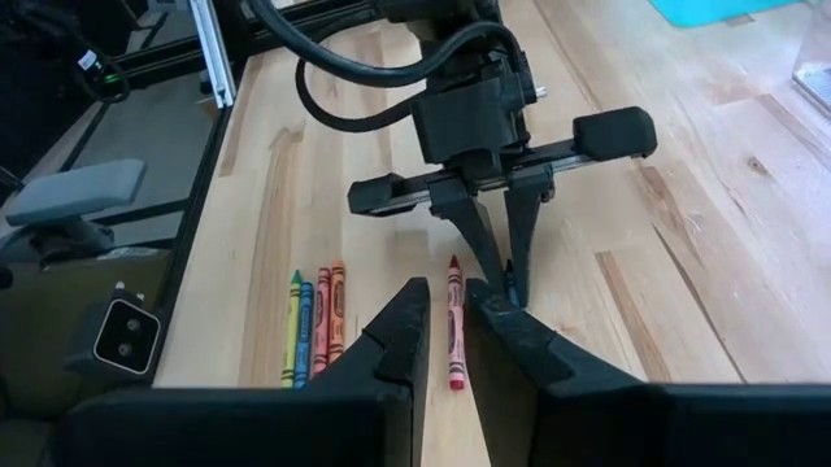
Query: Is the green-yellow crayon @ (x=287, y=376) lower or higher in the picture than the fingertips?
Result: Lower.
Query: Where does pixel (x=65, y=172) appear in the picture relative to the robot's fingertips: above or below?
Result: Above.
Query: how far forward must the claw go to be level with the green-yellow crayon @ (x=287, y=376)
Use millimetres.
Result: 124
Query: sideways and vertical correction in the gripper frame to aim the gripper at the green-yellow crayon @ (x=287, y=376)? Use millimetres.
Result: left: 89; down: 127
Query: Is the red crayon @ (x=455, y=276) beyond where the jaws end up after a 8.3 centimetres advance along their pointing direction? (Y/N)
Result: Y.
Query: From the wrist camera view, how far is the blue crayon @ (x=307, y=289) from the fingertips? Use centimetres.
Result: 21.9
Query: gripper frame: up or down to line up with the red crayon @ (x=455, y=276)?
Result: down
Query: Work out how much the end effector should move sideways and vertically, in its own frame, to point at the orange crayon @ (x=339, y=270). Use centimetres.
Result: left: 6.4; down: 8.2
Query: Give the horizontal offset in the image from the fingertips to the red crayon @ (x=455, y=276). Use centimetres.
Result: right: 2.0
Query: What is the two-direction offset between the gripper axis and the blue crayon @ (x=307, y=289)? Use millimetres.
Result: left: 86; down: 93
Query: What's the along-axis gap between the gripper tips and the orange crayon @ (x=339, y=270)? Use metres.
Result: 0.189
